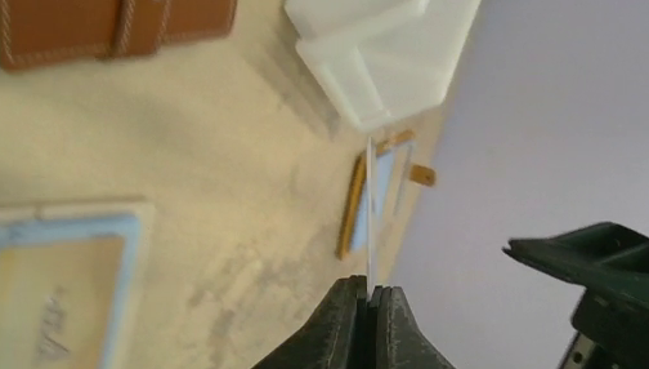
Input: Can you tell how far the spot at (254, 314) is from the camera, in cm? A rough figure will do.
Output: 40 cm
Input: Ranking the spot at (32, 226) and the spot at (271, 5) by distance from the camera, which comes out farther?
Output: The spot at (271, 5)
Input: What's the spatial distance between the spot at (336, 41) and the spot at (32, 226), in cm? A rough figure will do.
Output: 16 cm
